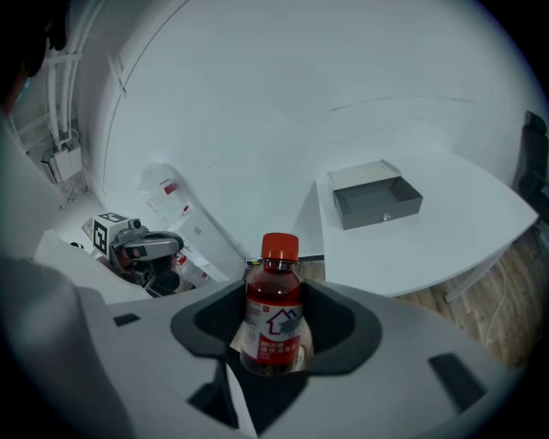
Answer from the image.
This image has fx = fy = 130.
Prompt: Out of the surface at (276, 121) and the small bottle seen at (272, 317), which is closer in?
Response: the small bottle seen at (272, 317)

Prompt: Is the surface at (169, 282) farther from the camera than the surface at (357, 173)? True or false?
Response: true

Prompt: Order the surface at (268, 306) and the surface at (272, 159) by distance to the camera: which is closest?
Response: the surface at (268, 306)

